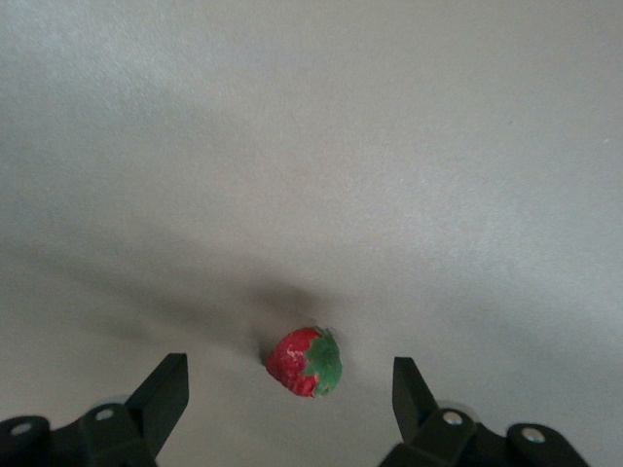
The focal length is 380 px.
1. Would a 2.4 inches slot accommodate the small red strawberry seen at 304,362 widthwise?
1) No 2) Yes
2) Yes
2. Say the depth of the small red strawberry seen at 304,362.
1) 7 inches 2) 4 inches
1) 7 inches
